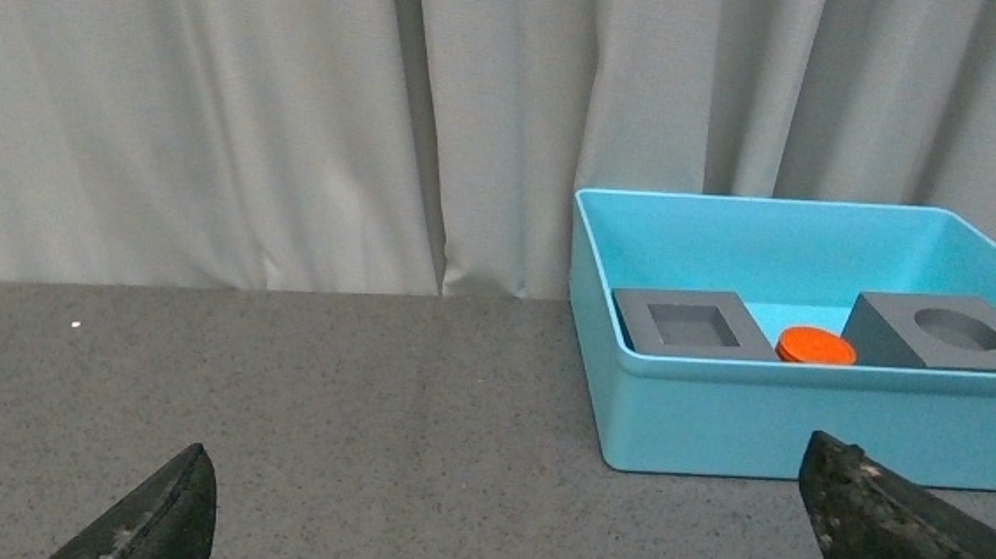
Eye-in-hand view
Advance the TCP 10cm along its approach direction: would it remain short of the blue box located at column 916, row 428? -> Yes
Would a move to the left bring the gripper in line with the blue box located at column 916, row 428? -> No
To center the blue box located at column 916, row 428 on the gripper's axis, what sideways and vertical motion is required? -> Right: 28.8cm; down: 19.8cm
